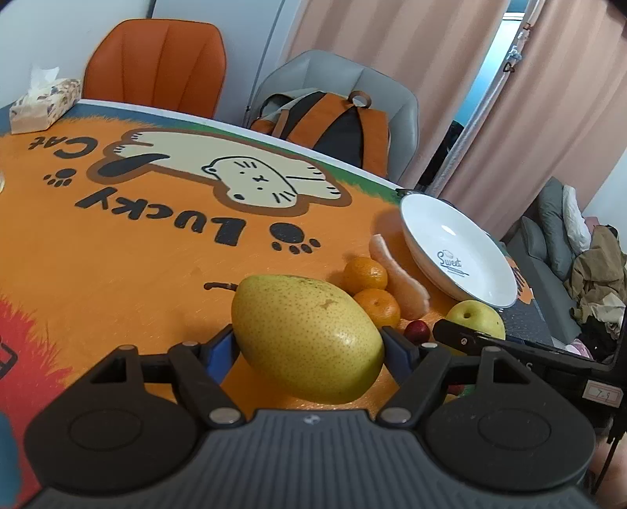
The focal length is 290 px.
Scanning sideways across the image, starting from which edge, left or right, would the peeled pomelo segment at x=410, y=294 turn up later? Answer in JSON.
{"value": "left"}
Suppose I mirror this picture across its horizontal axis. Would the peeled pomelo segment then appear on the left or right? Answer in JSON.
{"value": "right"}
